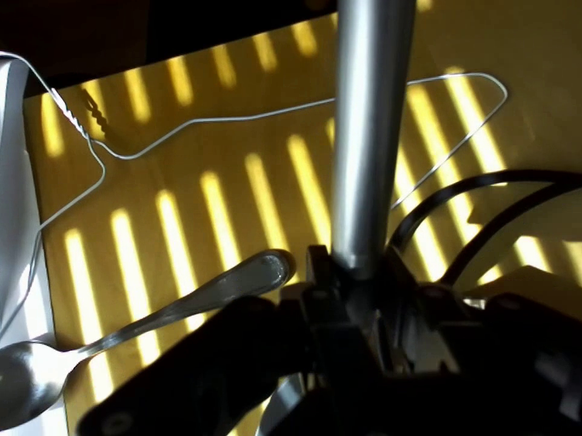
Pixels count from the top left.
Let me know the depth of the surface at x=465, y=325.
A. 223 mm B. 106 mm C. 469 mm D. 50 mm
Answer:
B
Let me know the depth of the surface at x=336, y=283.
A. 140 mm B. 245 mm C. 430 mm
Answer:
A
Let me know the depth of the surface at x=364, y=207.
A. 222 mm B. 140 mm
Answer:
B
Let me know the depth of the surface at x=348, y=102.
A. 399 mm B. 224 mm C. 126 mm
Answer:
C
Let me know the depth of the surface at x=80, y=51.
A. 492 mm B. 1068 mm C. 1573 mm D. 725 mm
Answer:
B
